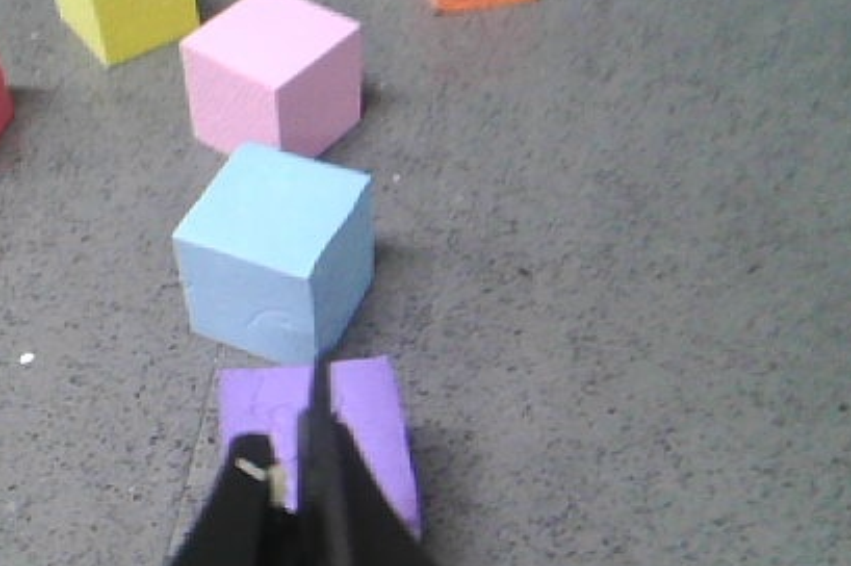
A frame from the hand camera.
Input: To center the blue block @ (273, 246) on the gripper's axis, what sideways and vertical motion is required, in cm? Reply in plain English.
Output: The in-plane displacement from the gripper axis to the blue block @ (273, 246) amounts to 0.5 cm to the left and 6.9 cm down.
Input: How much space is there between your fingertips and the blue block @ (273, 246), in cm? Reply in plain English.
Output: The gap between the jaw tips and the blue block @ (273, 246) is about 26.6 cm.
